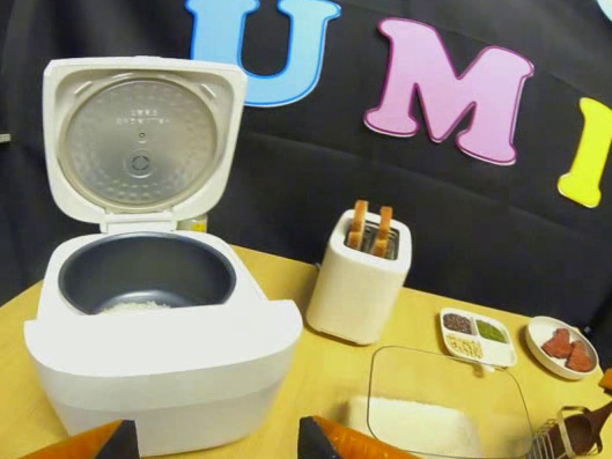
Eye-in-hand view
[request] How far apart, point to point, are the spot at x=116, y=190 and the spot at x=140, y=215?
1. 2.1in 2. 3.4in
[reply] 1
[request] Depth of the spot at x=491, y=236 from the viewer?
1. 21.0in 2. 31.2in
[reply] 2
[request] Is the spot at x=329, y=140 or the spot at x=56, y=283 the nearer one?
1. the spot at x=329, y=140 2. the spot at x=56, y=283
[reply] 2
